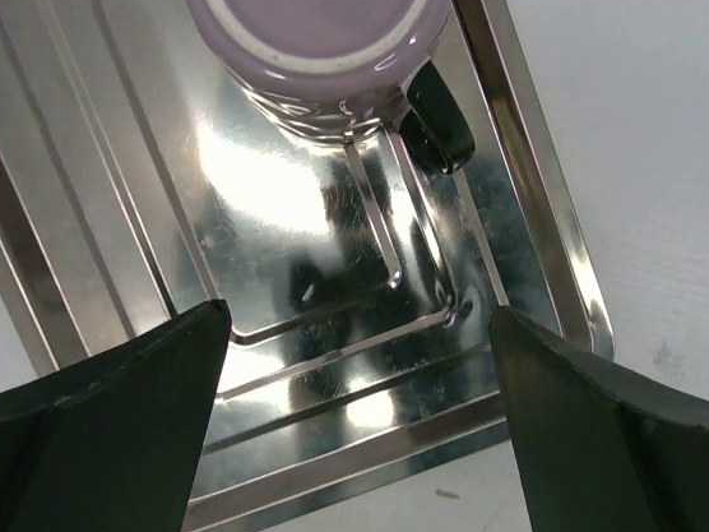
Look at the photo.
Question: Depth estimate for point [14, 258], please. Use cm. Round it.
Answer: 24 cm

Question: Give me the depth of point [131, 105]. Use cm. Round it.
Answer: 23 cm

Question: Depth order question: does point [151, 139] come after point [540, 408] going away from the camera? Return a boolean.
Answer: true

